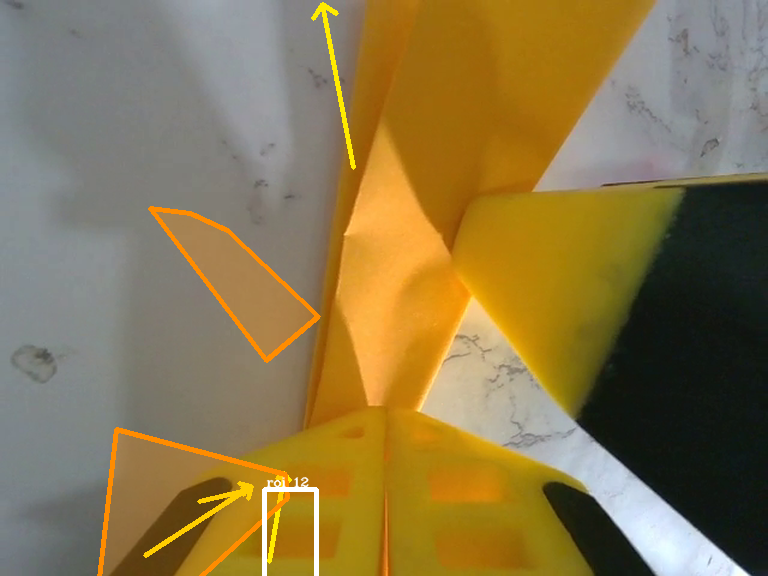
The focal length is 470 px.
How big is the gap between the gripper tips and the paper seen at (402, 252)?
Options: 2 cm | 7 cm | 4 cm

4 cm

